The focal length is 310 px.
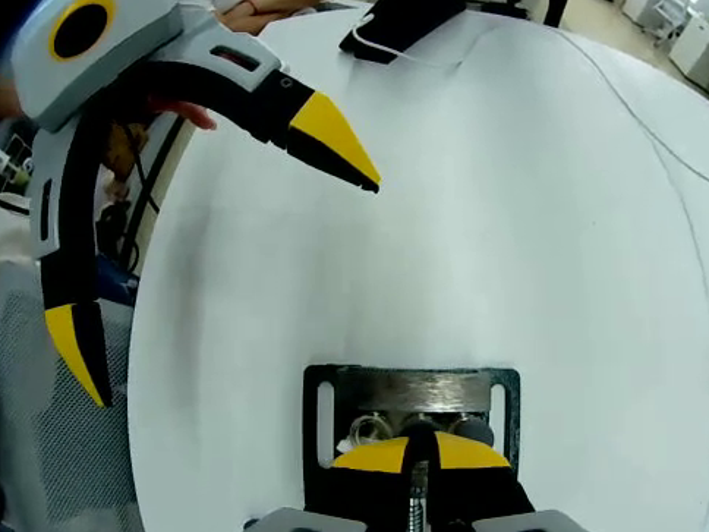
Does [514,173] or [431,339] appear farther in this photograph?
[514,173]

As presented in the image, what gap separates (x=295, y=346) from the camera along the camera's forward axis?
20.0 cm

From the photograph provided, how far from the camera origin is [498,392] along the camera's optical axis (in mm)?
166

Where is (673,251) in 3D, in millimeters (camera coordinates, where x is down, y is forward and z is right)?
(-23, 173, 289)

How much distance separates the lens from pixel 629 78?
260 millimetres

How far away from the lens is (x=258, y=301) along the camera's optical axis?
0.706ft

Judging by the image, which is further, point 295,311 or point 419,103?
point 419,103

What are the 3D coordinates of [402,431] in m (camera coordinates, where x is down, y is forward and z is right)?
(0.073, 0.123, 0.019)

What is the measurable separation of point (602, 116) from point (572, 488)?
0.37 metres

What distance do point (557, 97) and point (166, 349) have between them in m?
0.45

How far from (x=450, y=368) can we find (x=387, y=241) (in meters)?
0.10

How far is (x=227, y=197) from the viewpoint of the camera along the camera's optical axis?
255 millimetres

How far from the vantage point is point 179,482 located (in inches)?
6.94

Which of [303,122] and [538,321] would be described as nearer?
[303,122]

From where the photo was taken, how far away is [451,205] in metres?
0.22

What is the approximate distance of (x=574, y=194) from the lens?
0.679ft

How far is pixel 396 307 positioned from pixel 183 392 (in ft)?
0.58

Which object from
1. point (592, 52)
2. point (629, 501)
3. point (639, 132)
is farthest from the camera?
point (592, 52)

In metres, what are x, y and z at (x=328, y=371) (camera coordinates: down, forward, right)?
(0.065, 0.186, -0.017)

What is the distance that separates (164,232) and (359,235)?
0.625 ft

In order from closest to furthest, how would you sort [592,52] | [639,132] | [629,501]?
[629,501], [639,132], [592,52]

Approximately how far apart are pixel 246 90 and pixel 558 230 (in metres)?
0.22

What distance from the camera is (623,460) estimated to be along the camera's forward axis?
0.420 feet
